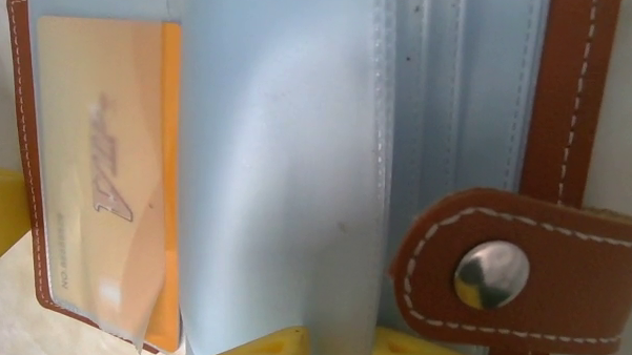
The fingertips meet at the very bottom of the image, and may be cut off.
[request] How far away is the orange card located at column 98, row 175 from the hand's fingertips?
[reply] ~80 millimetres
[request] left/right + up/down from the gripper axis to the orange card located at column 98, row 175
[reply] left 66 millimetres and up 26 millimetres
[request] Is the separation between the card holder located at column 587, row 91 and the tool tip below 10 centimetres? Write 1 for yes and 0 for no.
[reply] 1
